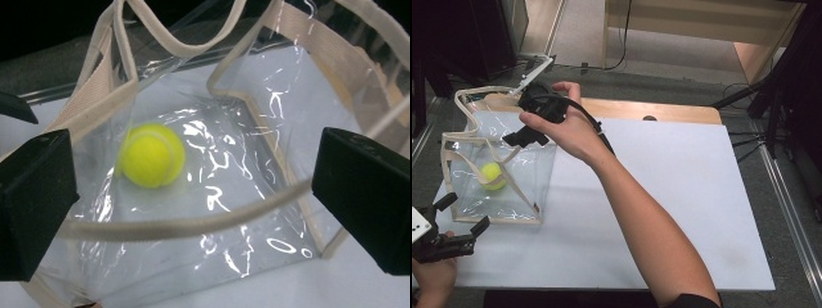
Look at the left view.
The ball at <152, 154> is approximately 6.6 cm in width.
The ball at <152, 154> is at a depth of 28.1 cm.
